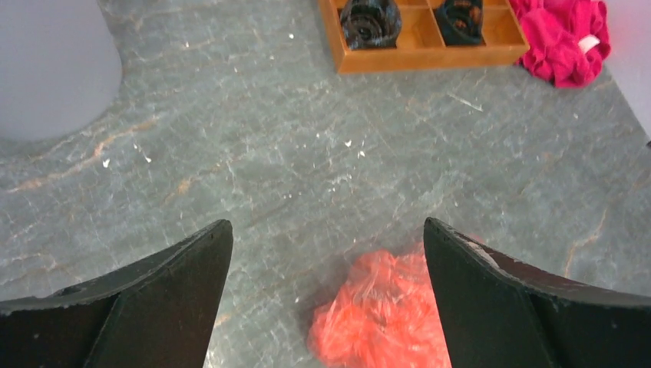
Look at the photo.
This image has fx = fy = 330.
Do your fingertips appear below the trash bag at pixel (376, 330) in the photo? nope
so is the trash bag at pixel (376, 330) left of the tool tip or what nope
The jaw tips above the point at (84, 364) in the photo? yep
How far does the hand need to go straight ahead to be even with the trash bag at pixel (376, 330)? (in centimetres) 2.5
